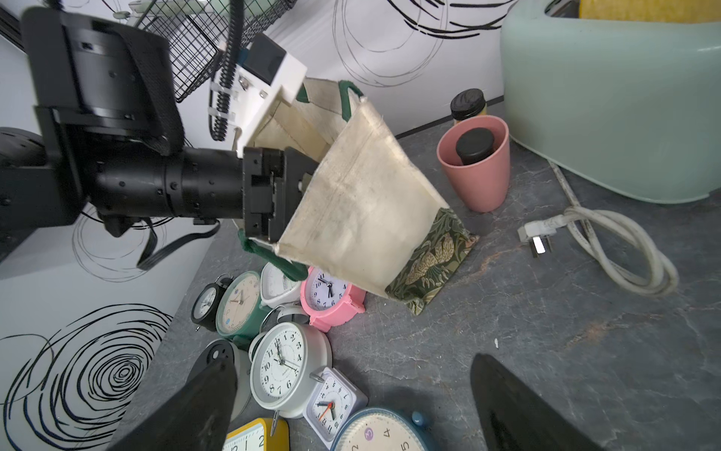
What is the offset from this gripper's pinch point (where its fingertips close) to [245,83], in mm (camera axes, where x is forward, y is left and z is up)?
(83, 76, 144)

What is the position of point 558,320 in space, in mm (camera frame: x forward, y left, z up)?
(255, -209, -90)

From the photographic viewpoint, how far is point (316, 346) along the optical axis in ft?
1.152

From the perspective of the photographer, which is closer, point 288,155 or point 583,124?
point 288,155

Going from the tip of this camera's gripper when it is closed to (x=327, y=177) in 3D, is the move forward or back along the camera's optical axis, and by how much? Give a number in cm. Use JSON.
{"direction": "forward", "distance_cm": 9.3}

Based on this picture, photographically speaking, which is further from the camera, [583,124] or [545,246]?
[545,246]

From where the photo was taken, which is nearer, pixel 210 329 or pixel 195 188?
pixel 195 188

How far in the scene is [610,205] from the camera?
0.281 meters

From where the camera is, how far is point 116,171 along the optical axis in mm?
176

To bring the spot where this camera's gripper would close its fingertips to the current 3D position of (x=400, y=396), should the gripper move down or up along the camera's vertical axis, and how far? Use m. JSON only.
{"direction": "down", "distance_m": 0.137}

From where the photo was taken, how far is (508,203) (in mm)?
346

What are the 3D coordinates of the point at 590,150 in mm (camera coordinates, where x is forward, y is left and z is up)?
(265, -251, 73)

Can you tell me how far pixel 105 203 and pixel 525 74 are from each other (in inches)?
16.18

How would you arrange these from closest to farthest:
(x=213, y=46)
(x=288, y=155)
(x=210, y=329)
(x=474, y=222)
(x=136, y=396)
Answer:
(x=288, y=155) → (x=474, y=222) → (x=213, y=46) → (x=210, y=329) → (x=136, y=396)

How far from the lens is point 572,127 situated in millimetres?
268

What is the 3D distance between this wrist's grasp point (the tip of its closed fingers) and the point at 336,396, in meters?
0.262

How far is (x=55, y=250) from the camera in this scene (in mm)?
571

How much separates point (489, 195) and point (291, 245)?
0.850ft

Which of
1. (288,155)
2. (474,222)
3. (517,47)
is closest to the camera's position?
(288,155)

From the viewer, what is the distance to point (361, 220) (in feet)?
0.747

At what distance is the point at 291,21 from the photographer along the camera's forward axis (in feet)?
1.531

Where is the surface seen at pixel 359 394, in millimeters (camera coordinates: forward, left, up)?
(302, -8, -190)

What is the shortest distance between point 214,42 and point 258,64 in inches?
16.29

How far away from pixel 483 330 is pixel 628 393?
113 mm

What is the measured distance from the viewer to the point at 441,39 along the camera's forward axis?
0.435m

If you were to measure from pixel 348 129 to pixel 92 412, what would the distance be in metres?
0.859

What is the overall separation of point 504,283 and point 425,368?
133 millimetres
